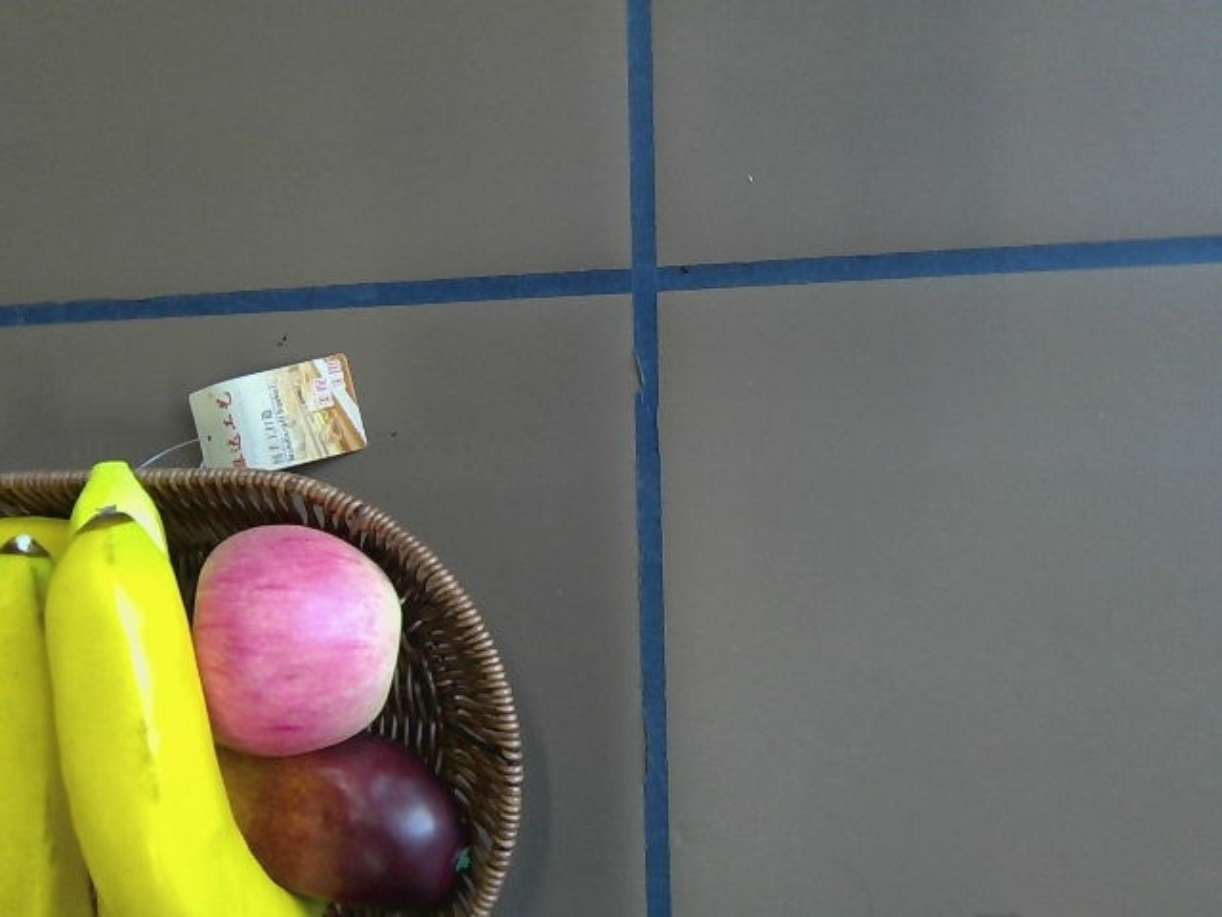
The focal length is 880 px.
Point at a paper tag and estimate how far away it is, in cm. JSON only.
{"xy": [279, 413], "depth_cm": 37.5}
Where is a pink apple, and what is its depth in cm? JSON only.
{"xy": [294, 637], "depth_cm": 29.5}
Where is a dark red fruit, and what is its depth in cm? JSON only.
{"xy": [354, 820], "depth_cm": 31.6}
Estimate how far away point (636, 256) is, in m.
0.360
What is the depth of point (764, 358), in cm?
35.4
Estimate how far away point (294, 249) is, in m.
0.381
